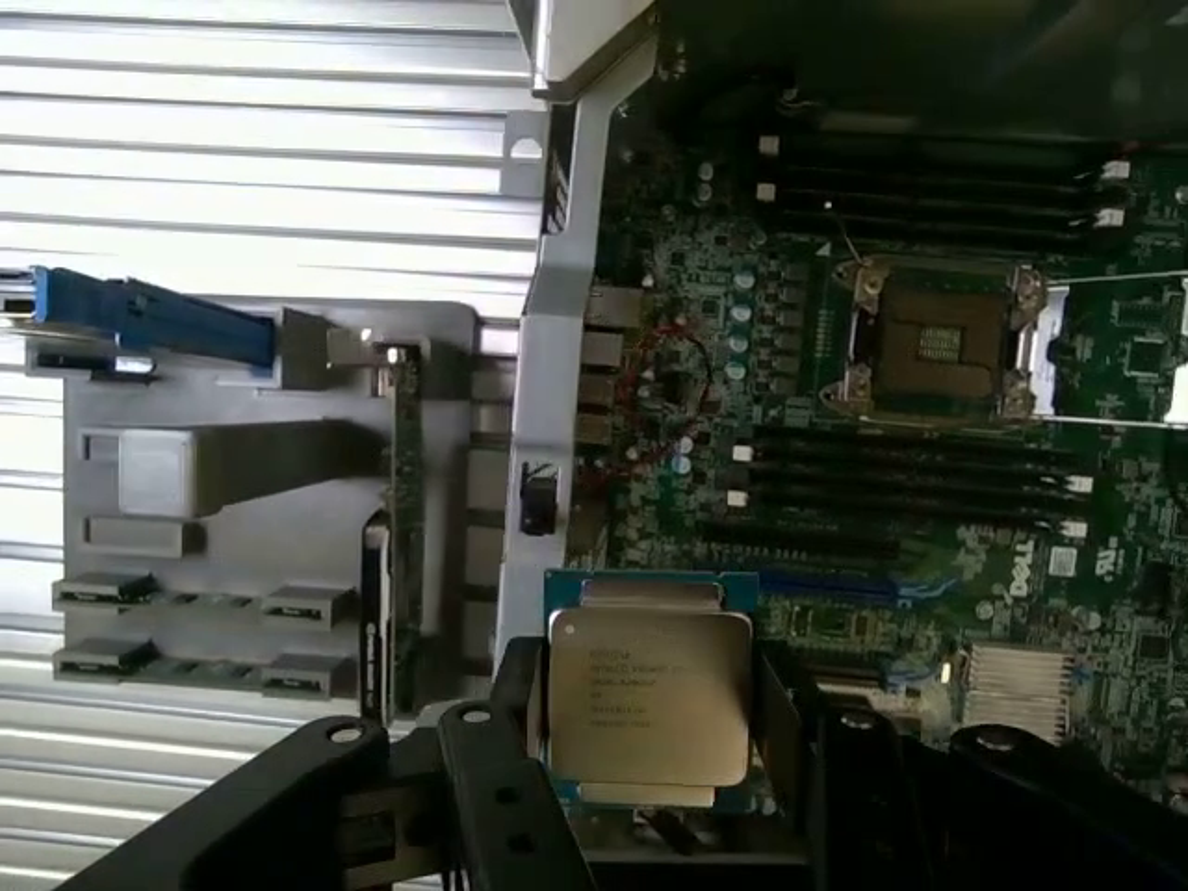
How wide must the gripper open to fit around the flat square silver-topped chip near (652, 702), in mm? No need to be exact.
39 millimeters
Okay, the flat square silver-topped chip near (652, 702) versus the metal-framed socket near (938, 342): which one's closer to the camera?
The flat square silver-topped chip
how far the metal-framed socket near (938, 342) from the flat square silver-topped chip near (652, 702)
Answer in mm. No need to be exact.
264 millimeters
